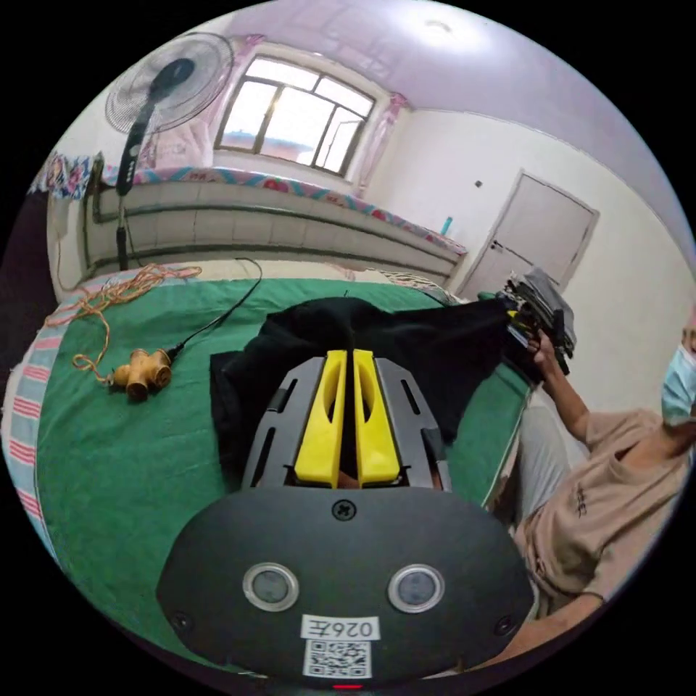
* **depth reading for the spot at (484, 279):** 218 centimetres.
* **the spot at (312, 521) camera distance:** 4 centimetres.
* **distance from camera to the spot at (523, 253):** 172 centimetres.
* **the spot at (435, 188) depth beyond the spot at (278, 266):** 154 centimetres.
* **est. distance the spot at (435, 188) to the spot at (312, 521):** 354 centimetres.
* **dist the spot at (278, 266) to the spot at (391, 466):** 81 centimetres.
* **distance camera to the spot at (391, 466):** 6 centimetres.
